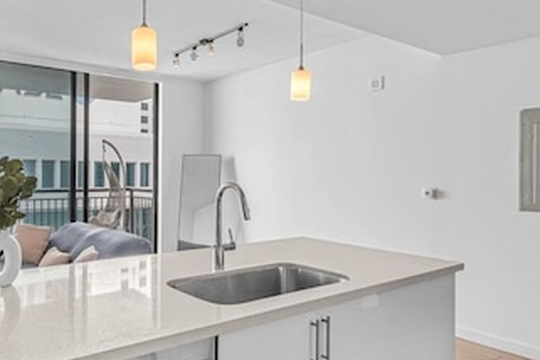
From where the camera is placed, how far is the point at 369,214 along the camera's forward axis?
4.66 m

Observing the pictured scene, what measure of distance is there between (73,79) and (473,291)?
4.43 metres

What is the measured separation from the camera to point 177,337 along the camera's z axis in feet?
4.07

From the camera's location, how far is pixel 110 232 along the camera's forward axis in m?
3.97

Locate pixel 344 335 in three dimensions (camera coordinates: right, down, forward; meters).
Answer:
(0.25, 0.56, 1.81)

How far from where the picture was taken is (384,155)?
4.54m

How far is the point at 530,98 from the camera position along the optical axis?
12.2 ft

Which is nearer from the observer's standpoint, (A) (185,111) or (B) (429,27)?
(B) (429,27)

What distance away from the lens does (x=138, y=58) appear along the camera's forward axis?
6.53 feet

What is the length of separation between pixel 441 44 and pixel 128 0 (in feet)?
7.65

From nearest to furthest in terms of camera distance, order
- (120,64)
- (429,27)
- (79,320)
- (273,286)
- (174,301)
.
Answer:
(79,320)
(174,301)
(273,286)
(429,27)
(120,64)

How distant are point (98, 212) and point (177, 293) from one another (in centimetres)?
425

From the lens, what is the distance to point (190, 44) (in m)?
4.48

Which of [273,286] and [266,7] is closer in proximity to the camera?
[273,286]

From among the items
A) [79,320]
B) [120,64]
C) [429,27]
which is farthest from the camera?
[120,64]

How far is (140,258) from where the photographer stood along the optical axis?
2.23 m

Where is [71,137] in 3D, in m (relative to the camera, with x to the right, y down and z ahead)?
(-2.31, -0.50, 5.15)

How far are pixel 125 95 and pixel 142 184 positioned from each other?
1183 millimetres

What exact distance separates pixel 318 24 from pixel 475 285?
2.41 metres

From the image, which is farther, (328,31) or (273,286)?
(328,31)

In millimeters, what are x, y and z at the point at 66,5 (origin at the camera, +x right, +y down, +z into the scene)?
(-1509, -1287, 3275)

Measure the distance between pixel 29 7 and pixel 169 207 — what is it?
10.4 ft

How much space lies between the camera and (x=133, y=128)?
590 cm
